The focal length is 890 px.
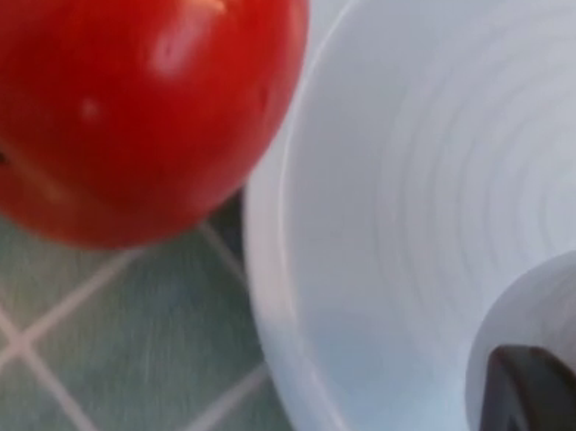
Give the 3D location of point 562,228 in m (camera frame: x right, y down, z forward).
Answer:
(0.074, 0.003, 0.250)

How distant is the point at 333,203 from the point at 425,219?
26 mm

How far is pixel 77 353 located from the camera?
235mm

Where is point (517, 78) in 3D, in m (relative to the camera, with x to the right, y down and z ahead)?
(0.063, -0.038, 0.250)

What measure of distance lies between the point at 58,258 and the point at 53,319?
0.016m

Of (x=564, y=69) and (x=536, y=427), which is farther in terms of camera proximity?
(x=564, y=69)

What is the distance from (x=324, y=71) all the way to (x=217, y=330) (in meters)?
0.076

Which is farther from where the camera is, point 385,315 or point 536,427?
point 385,315

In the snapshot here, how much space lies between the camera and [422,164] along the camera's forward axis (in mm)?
244

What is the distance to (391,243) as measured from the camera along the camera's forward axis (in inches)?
9.70

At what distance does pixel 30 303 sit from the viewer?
233 millimetres

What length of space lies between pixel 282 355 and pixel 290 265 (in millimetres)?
25

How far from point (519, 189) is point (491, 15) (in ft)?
0.158

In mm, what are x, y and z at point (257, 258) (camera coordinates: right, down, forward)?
(-8, 11, 228)

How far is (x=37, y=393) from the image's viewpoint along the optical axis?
0.232 meters

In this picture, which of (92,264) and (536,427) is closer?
(536,427)

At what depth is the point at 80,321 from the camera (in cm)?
23.5

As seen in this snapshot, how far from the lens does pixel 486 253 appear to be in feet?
0.808

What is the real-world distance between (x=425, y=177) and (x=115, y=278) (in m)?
0.087

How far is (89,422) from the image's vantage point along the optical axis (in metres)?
0.234

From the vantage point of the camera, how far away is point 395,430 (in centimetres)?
23.6
